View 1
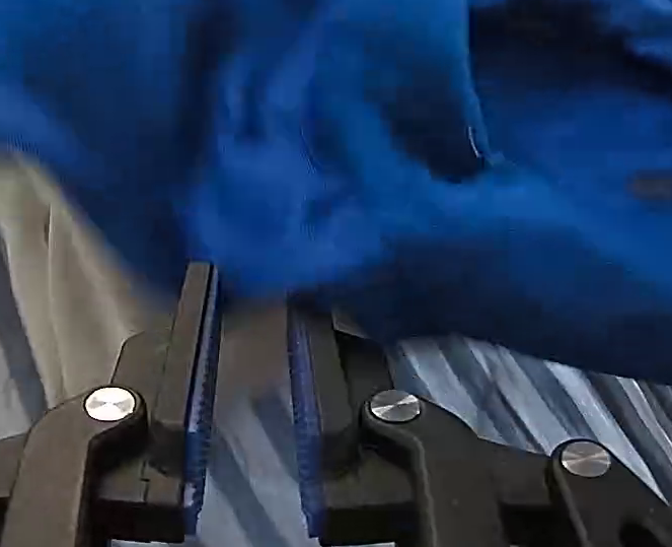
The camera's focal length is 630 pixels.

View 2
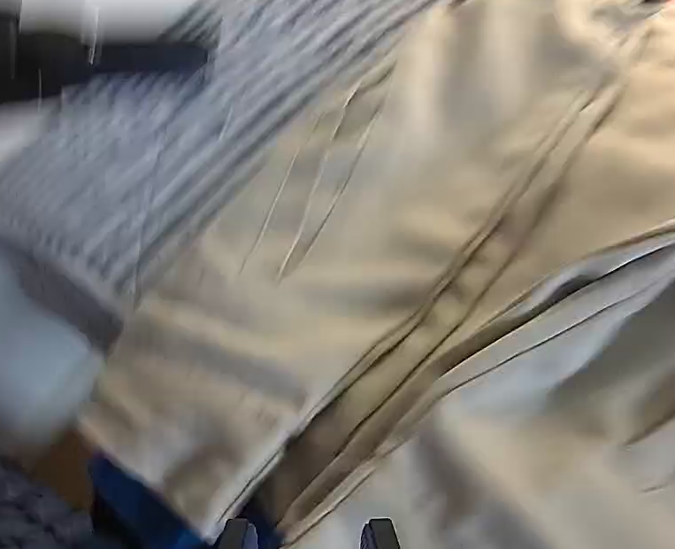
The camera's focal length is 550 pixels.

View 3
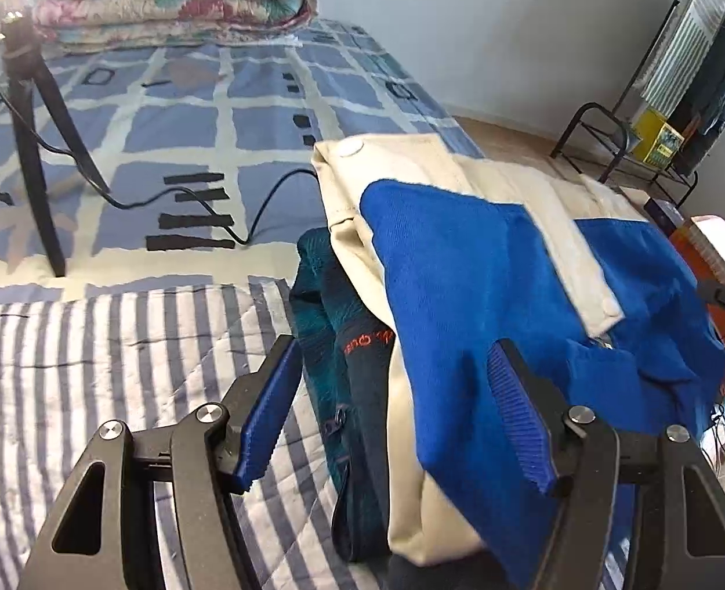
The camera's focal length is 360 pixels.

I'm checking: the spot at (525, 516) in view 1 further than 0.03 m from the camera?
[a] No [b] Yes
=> b
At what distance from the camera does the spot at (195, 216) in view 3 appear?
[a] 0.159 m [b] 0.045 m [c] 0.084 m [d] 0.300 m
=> d
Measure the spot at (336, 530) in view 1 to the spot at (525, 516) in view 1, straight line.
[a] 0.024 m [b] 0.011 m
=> a
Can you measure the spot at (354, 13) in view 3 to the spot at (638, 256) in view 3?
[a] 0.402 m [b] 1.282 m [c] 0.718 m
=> b
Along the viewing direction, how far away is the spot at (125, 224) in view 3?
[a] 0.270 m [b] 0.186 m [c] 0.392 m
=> a
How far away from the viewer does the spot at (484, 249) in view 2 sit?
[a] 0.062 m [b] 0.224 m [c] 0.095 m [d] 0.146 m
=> b
